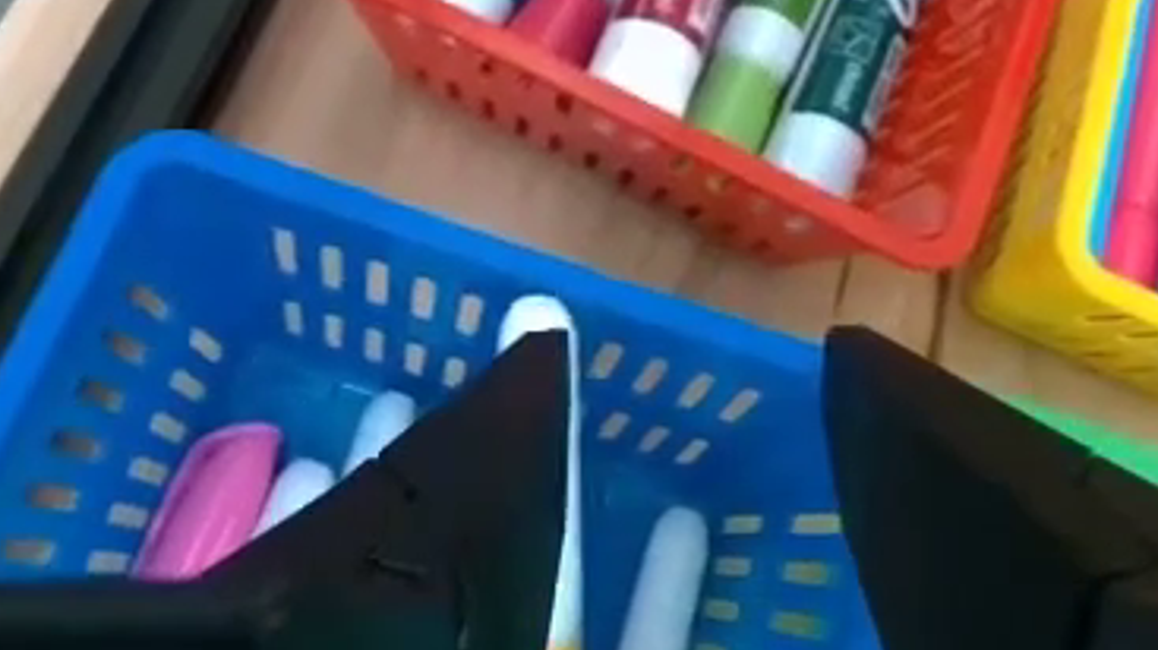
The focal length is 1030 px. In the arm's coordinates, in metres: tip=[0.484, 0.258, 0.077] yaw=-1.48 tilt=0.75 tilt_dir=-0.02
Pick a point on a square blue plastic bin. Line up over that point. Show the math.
Square blue plastic bin: pixel (260, 298)
Spot straight below the gripper: (631, 478)
Offset right in the image ≈ -0.062 m
Offset up in the image ≈ 0.026 m
Image right, in the arm's axes = (cos(yaw), sin(yaw)) = (cos(-1.48), sin(-1.48)) = (0.091, -0.996)
Image up, in the arm's axes = (-sin(yaw), cos(yaw)) = (0.996, 0.091)
Move = offset right * image right + offset up * image up = -0.062 * (0.091, -0.996) + 0.026 * (0.996, 0.091) = (0.020, 0.064) m
Goal = tip + move = (0.484, 0.258) + (0.020, 0.064) = (0.504, 0.322) m
Distance to move = sqrt(0.020^2 + 0.064^2) = 0.067 m
Already lined up (within 0.02 m)? 0.067 >= 0.02, so no
